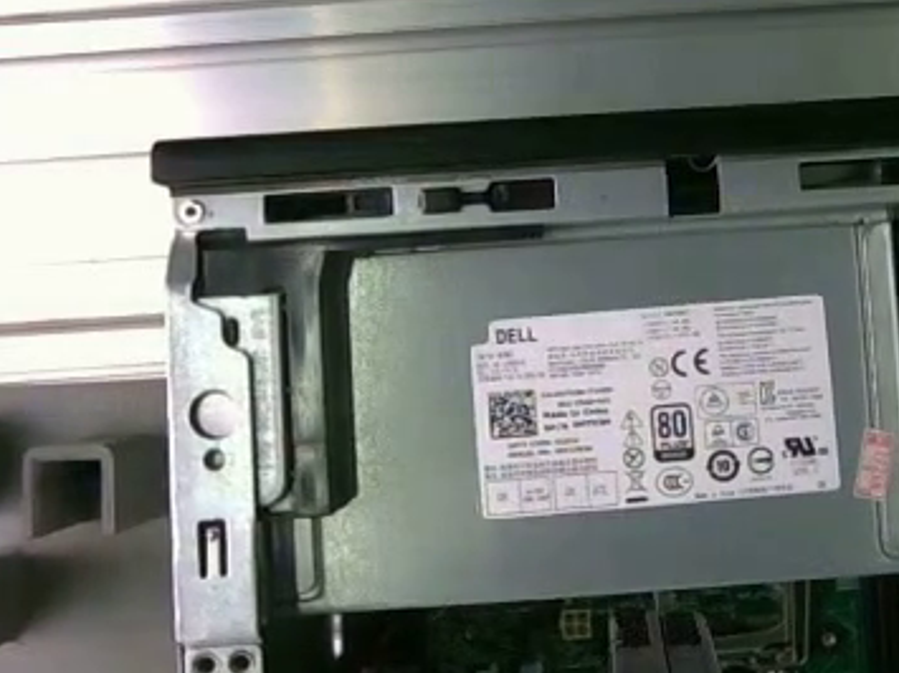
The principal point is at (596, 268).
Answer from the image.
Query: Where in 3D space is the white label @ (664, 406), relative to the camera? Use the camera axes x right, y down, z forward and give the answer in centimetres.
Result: (1.5, 3.0, 21.6)
